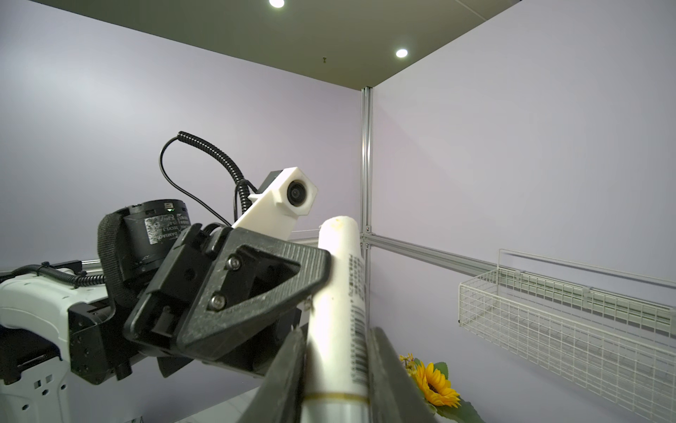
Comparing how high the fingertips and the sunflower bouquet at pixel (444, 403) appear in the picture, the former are higher.
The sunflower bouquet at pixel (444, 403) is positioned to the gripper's right.
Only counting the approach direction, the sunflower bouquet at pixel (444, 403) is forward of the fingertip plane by 13.9 cm.
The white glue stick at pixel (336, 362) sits 2.0 cm from the gripper's fingertips.
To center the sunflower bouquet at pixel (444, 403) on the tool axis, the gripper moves 16.9 cm right and 32.7 cm down.
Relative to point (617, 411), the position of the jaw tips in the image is higher.
